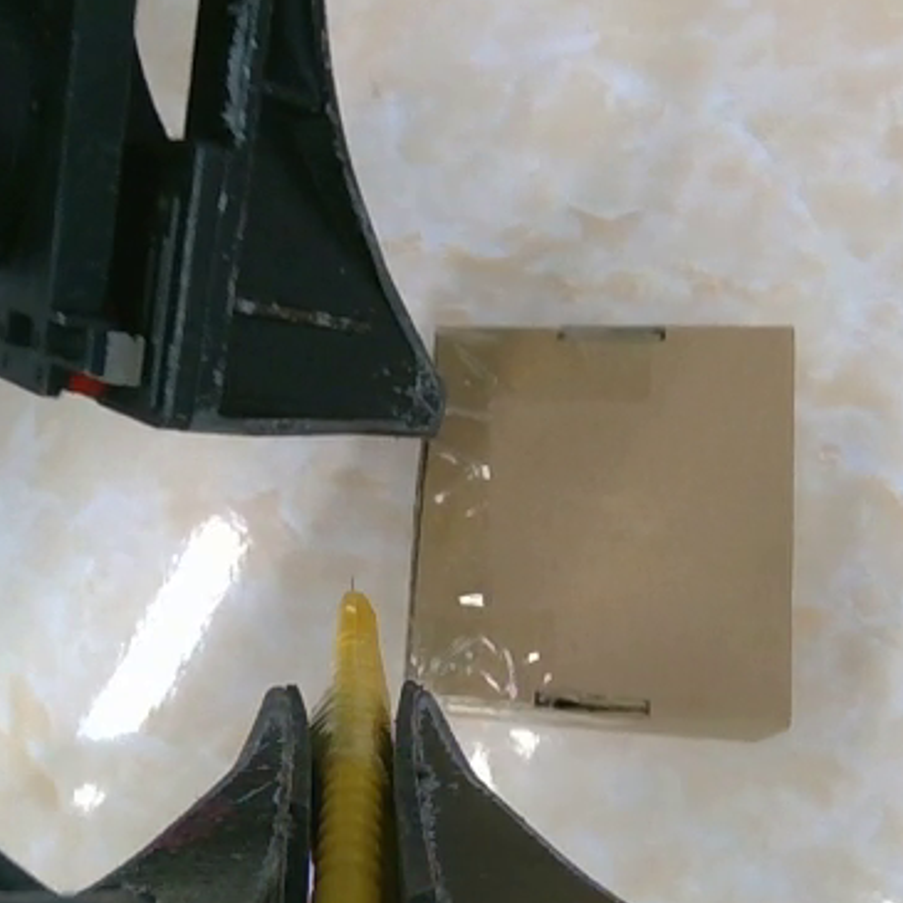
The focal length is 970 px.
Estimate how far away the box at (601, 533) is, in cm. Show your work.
True size ~ 11.1 cm
Opposite edges: (599, 723), (605, 330)
Size in pixels = sqrt((605 - 599)**2 + (723 - 330)**2) = 393 px
Distance from the camera = focal length * true size / size in pixels = 970 * 11.1 / 393 = 27.4 cm
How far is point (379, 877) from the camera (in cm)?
8.2
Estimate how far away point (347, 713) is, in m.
0.132
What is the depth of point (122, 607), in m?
0.356
